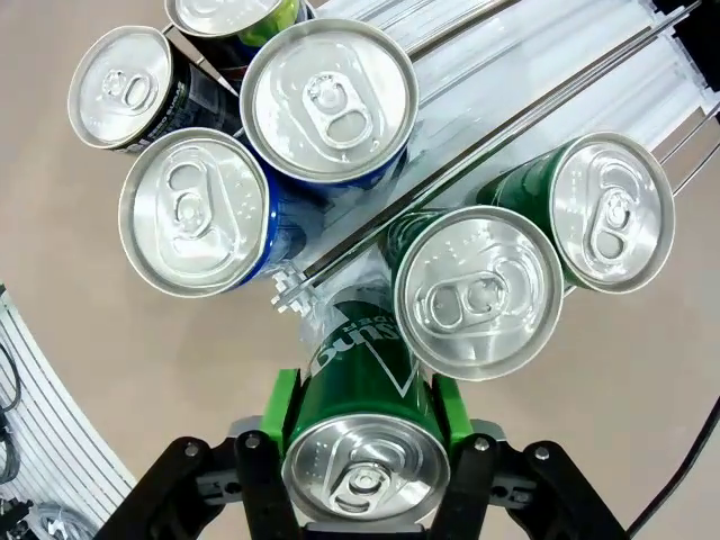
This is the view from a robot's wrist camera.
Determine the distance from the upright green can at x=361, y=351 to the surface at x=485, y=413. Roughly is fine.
18 cm.
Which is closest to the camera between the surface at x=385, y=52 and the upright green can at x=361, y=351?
The surface at x=385, y=52.
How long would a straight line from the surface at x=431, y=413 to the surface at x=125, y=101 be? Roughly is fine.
15 cm.
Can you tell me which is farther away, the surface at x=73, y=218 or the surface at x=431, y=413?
The surface at x=73, y=218.
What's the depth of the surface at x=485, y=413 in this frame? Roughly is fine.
27 cm.
